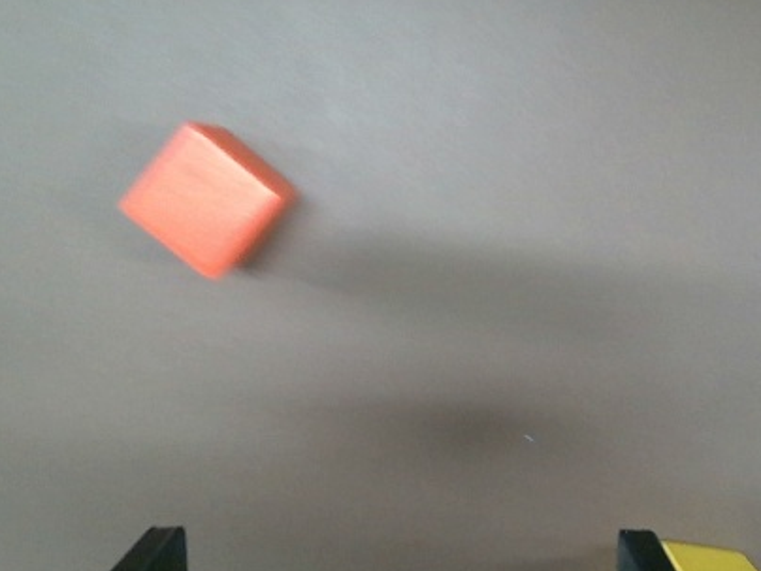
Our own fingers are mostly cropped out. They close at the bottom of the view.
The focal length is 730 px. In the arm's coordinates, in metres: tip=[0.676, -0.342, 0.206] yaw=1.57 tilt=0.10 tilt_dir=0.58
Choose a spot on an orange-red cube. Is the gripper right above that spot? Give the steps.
Orange-red cube: pixel (208, 198)
Going straight down, the gripper lands at: (406, 319)
Offset right in the image ≈ -0.084 m
Offset up in the image ≈ 0.068 m
Image right, in the arm's axes = (cos(yaw), sin(yaw)) = (cos(1.57), sin(1.57)) = (0.001, 1.000)
Image up, in the arm's axes = (-sin(yaw), cos(yaw)) = (-1.000, 0.001)
Move = offset right · image right + offset up · image up = -0.084 · (0.001, 1.000) + 0.068 · (-1.000, 0.001) = (-0.068, -0.084) m
Target = tip + move = (0.676, -0.342) + (-0.068, -0.084) = (0.608, -0.426) m
Length of the move = √((-0.068)² + (-0.084)²) = 0.108 m
Lined up (within 0.02 m)? 0.108 ≥ 0.02, so no
